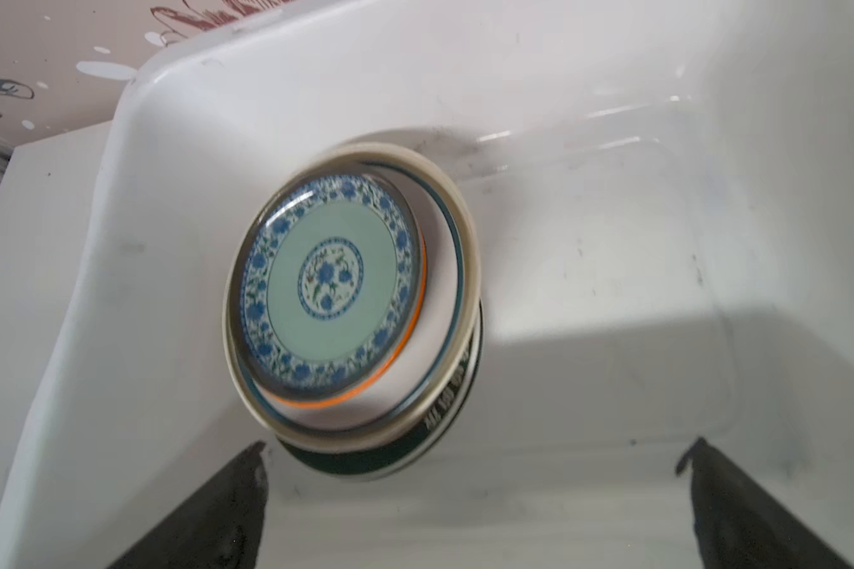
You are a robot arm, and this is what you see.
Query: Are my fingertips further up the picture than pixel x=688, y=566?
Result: Yes.
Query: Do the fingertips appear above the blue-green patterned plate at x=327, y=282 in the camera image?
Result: No.
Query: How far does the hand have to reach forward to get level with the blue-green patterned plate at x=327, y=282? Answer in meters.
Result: Approx. 0.190 m.
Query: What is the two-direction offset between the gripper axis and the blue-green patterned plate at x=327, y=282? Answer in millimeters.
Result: You'd move 105 mm to the left and 82 mm down.
